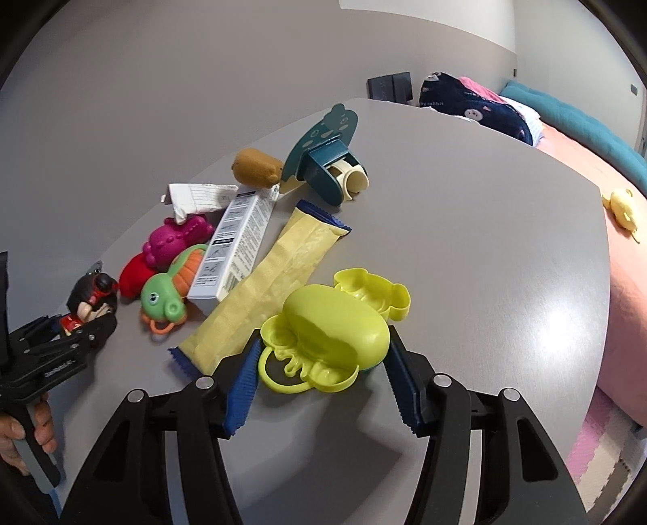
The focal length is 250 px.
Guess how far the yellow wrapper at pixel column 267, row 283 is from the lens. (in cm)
14 centimetres
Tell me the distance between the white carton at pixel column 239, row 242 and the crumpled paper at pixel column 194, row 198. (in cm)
7 centimetres
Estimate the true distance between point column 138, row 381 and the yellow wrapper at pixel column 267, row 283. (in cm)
13 centimetres
